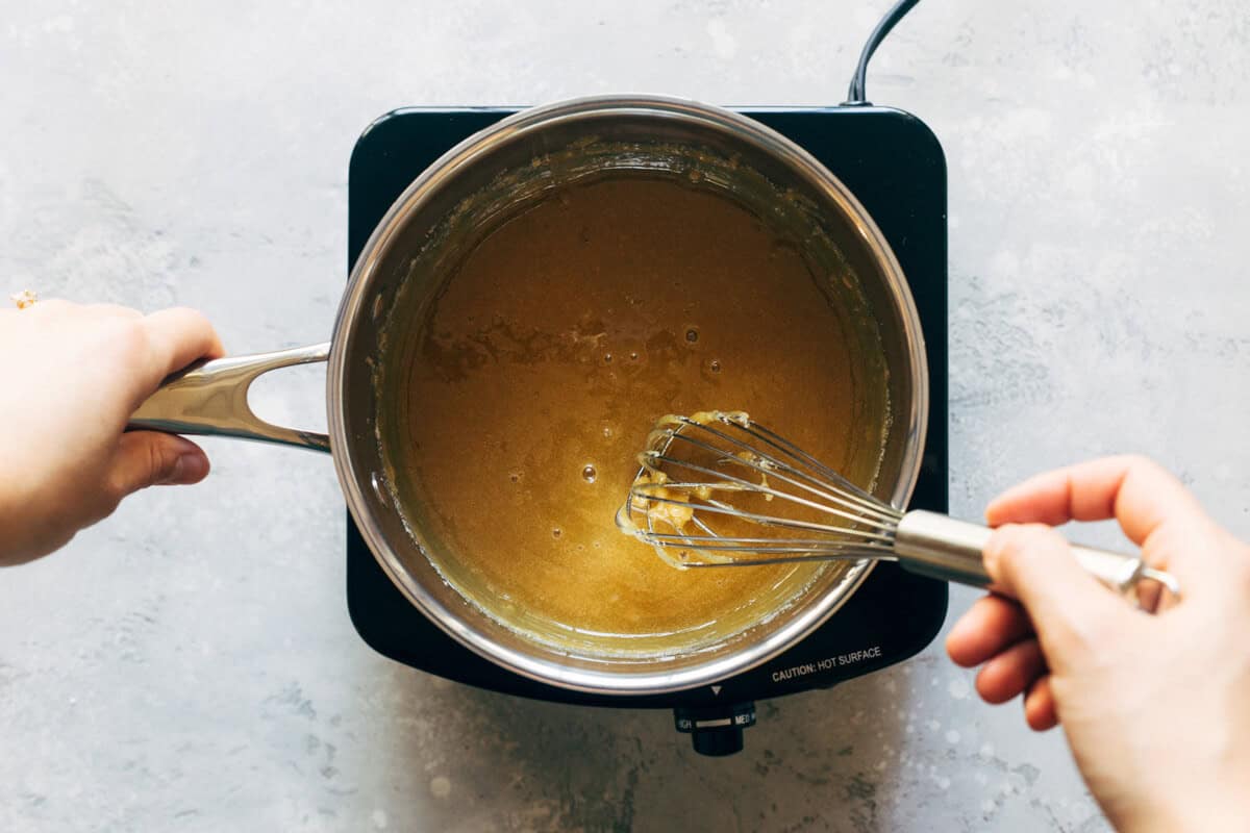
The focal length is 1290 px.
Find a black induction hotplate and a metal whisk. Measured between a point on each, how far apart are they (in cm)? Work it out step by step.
Black induction hotplate: at (888, 590), depth ~ 45.2 cm
Metal whisk: at (796, 511), depth ~ 47.0 cm
Difference across the image ~ 4.0 cm
Depth difference = 47.0 - 45.2 = 1.8 cm
Straight-line distance = sqrt(difference across the image**2 + depth difference**2) = sqrt(4.0**2 + 1.8**2) = 4.4 cm
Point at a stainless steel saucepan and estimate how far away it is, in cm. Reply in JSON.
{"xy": [420, 279], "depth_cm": 46.7}
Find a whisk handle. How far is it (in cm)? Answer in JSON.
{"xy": [969, 539], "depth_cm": 35.4}
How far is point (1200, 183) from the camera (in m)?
0.521
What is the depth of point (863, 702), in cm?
51.5
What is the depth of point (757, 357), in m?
0.468
